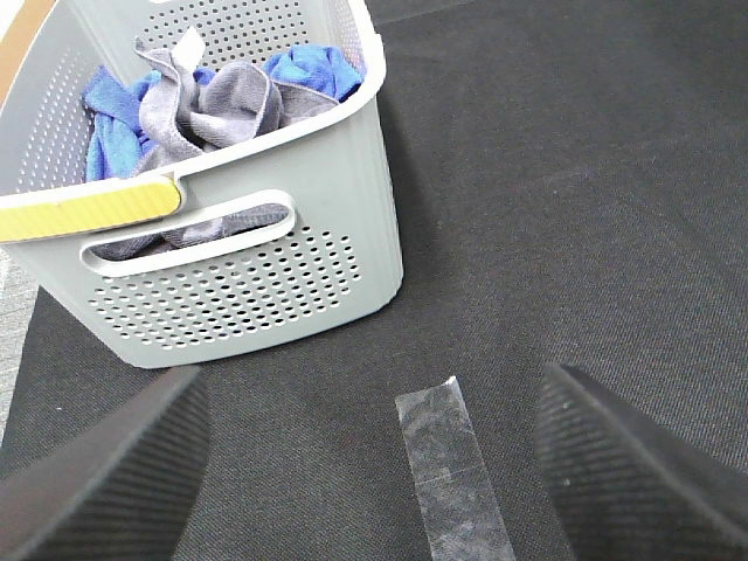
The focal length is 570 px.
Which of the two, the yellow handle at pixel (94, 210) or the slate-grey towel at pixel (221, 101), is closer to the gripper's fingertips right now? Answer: yellow handle
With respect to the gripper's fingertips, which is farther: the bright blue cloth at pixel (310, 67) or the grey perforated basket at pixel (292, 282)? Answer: bright blue cloth
